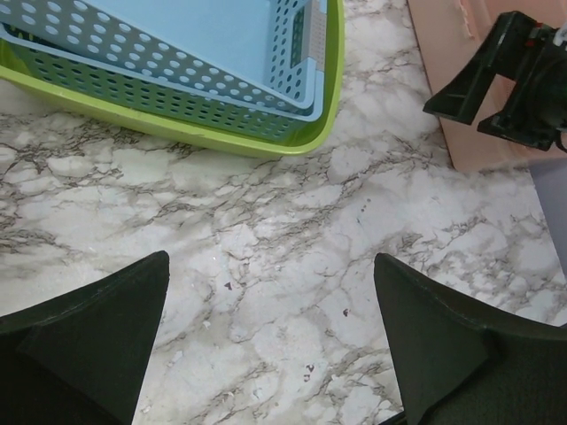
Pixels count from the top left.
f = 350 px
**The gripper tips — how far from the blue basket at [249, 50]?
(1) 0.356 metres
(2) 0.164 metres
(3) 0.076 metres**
1

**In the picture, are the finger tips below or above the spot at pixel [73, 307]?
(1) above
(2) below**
1

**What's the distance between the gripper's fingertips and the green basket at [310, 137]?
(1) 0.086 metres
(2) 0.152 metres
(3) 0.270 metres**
3

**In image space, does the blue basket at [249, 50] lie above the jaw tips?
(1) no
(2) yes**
2

